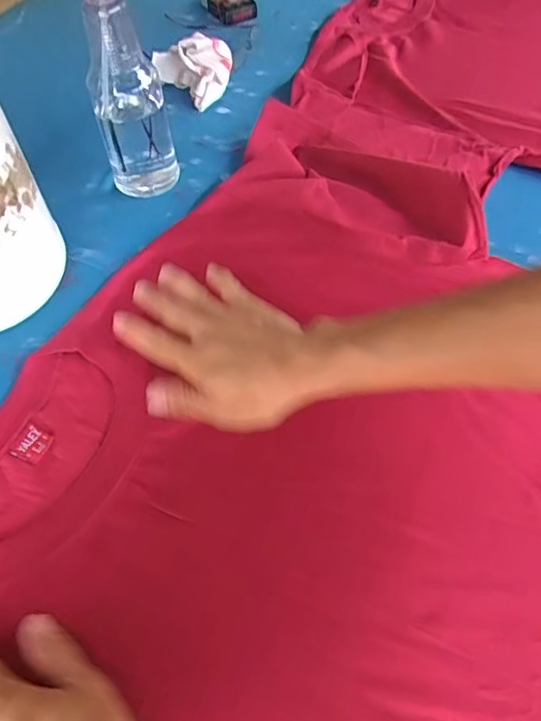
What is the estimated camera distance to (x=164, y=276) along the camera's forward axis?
47.5 centimetres

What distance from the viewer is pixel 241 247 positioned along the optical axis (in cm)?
52.0

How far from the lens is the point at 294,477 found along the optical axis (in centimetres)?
38.9

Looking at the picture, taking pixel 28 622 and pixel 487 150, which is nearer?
pixel 28 622

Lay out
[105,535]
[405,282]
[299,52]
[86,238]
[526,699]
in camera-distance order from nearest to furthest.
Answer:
[526,699], [105,535], [405,282], [86,238], [299,52]

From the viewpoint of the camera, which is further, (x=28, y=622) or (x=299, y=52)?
(x=299, y=52)

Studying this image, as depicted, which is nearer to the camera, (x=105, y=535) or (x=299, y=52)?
(x=105, y=535)

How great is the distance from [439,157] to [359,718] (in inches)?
20.42

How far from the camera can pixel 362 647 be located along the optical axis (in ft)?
1.082

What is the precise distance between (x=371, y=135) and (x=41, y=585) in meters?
0.536

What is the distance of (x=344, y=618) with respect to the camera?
1.113 ft

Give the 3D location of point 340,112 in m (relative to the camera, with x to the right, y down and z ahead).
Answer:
(0.079, -0.280, 0.637)

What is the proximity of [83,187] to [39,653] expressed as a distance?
453 mm

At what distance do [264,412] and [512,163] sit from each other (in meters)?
0.387

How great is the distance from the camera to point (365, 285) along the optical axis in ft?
1.626

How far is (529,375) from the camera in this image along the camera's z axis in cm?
31.9

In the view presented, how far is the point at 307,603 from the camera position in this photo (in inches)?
13.58

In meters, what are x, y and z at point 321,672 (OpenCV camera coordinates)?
(0.029, 0.179, 0.324)

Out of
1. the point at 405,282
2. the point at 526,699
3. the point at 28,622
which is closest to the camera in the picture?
the point at 526,699

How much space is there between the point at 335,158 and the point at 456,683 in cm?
46.0

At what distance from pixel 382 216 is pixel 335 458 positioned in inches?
9.91

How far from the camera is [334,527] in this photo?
0.371 meters

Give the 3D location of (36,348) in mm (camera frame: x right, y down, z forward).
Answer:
(-195, -10, 470)
